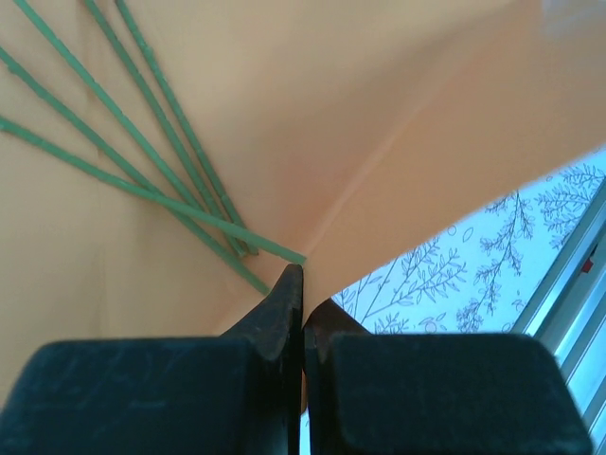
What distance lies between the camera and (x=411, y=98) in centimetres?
24.4

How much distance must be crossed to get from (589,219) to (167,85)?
0.29 m

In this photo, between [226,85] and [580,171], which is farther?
[580,171]

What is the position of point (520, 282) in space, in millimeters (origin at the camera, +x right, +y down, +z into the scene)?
(144, 36, 240)

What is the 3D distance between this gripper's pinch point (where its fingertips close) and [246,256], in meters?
0.07

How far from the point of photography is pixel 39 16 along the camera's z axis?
21.0 centimetres

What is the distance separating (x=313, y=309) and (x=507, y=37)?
26.6 cm

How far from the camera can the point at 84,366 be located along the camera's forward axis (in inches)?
1.27

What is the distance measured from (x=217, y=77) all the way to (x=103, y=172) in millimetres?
86

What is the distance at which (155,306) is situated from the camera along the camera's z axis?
0.663ft

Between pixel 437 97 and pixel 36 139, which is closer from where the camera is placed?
pixel 36 139

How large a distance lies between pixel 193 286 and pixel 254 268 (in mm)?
35

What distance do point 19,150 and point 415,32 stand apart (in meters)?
0.25

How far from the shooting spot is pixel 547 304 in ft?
0.79

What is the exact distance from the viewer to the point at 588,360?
242mm

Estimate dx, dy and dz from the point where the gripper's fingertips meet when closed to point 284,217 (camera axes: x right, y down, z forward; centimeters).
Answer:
(-1.0, -2.5, 7.1)

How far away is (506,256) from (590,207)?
7.7 centimetres

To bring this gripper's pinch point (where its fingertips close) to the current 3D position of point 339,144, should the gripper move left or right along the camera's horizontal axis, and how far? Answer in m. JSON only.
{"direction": "right", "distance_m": 0.024}

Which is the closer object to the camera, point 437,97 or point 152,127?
point 152,127

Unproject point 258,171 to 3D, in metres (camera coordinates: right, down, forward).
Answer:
(-0.025, -0.034, 0.221)

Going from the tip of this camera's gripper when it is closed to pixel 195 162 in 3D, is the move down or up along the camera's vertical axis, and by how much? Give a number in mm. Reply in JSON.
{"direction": "up", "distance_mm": 57}

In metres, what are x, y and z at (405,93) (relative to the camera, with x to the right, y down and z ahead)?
(0.070, -0.089, 0.243)

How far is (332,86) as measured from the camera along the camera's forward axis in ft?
0.77

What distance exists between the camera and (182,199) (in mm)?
212

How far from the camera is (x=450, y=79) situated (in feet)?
0.82
